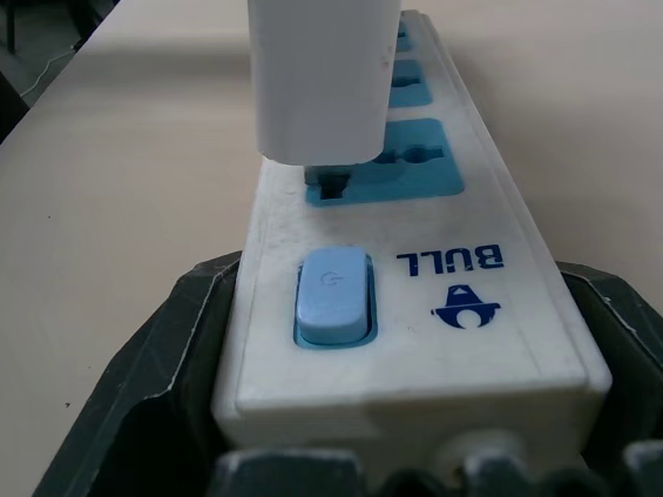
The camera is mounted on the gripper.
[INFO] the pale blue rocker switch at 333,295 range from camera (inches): 2.7
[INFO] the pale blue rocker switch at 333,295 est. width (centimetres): 1.1
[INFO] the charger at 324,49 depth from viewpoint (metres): 0.070
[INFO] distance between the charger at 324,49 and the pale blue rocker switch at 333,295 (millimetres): 37
